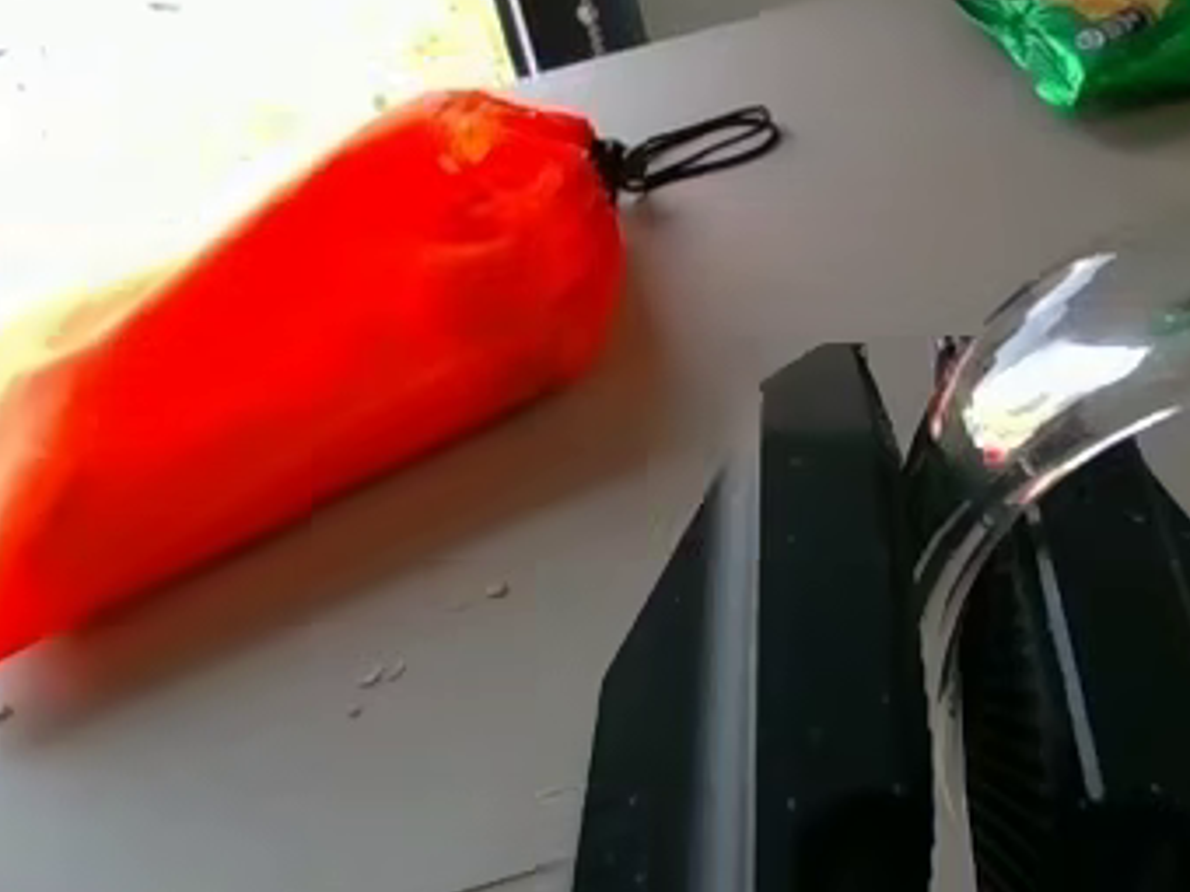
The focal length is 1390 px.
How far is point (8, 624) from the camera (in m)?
0.28
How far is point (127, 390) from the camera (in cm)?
29.5
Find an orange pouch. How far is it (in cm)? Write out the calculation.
Position in the image: (414, 288)
Edges: (270, 201), (401, 463)
Apparent size = sqrt((401 - 270)^2 + (463 - 201)^2) = 293 px
Actual size: about 6.8 cm
Distance from the camera = focal length * actual size / apparent size = 1390 * 6.8 / 293 = 32.3 cm
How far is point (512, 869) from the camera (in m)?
0.22
